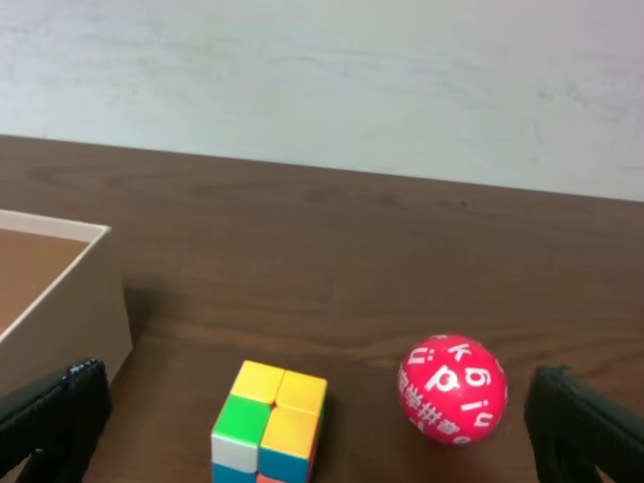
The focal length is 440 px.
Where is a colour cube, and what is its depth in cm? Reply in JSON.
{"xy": [268, 426], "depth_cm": 21.6}
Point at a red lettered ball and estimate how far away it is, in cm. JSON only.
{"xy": [453, 389], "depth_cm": 24.1}
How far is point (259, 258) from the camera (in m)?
0.42
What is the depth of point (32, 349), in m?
0.20
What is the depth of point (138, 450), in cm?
25.1
